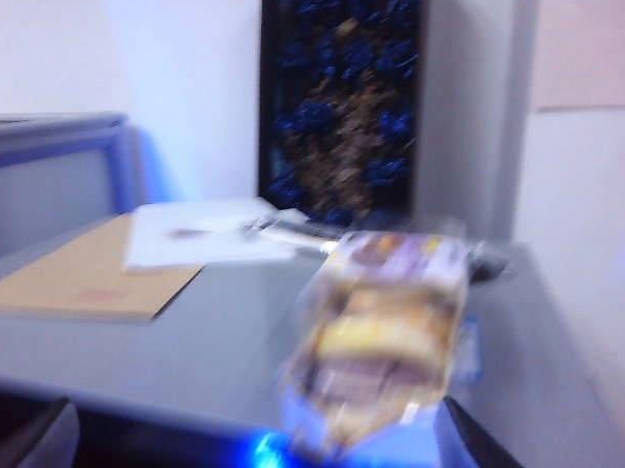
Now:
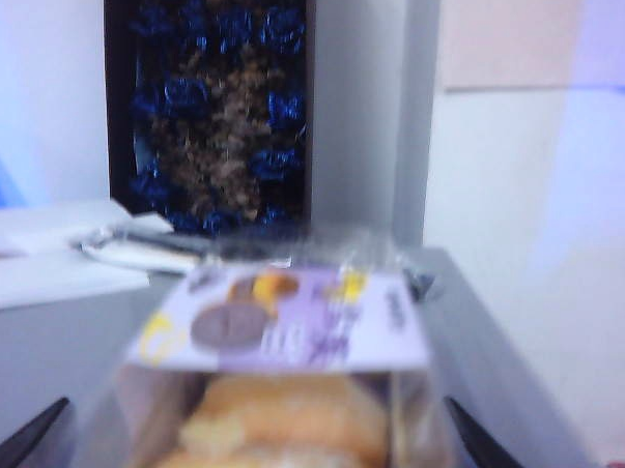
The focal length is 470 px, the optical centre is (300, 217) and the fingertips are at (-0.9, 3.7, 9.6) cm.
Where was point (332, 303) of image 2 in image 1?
[421, 249]
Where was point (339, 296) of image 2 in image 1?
[425, 246]
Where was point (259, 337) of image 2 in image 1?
[383, 262]
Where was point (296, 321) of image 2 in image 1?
[402, 256]
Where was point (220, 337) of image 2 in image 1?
[362, 264]
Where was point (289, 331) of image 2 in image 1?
[398, 260]
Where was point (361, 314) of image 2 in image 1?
[435, 254]
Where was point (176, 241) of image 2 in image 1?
[314, 228]
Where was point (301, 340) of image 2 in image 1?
[403, 264]
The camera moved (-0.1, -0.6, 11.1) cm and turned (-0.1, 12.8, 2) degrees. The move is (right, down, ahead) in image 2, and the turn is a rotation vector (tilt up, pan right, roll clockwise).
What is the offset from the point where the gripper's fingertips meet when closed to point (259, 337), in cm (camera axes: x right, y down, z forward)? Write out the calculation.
Same point in image 1: (383, 262)
Lens distortion: small
Without the rotation = (383, 262) rotated by (0.1, -12.8, -2) degrees = (279, 259)
Shift in y = 259 - 337 = -78 px
Pixels from centre = 259 - 217 = 42 px
Depth = (focal length * move down - pixels from centre * move ahead) / shift = (470 * (-0.6) - 42 * 11.1) / (-78) = (-282 - 466.2) / (-78) = -748.2 / (-78) = 9.6 cm
Right of the camera = (x - centre x) * depth / focal length = (259 - 300) * 9.6 / 470 = -0.8 cm
Down from the camera = (y - centre y) * depth / focal length = (337 - 217) * 9.6 / 470 = 2.5 cm
From the fingertips = (right, down, depth) - fingertips = (-0.8, 2.5, 9.6) - (-0.9, 3.7, 9.6) = (0.1, -1.2, 0.0) cm
If I closed now, would that point be between the fingertips? maybe
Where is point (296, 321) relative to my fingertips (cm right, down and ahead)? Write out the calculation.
Same point in image 1: (402, 256)
Lens distortion: small
Without the rotation = (402, 256) rotated by (0.1, -12.8, -2) degrees = (297, 253)
Shift in y = 253 - 321 = -68 px
Pixels from centre = 253 - 217 = 36 px
Depth = (focal length * move down - pixels from centre * move ahead) / shift = (470 * (-0.6) - 36 * 11.1) / (-68) = (-282 - 399.6) / (-68) = -681.6 / (-68) = 10.0 cm
Right of the camera = (x - centre x) * depth / focal length = (296 - 300) * 10.0 / 470 = -0.1 cm
Down from the camera = (y - centre y) * depth / focal length = (321 - 217) * 10.0 / 470 = 2.2 cm
From the fingertips = (right, down, depth) - fingertips = (-0.1, 2.2, 10.0) - (-0.9, 3.7, 9.6) = (0.8, -1.5, 0.4) cm
If I closed now, would that point be between the fingertips? maybe
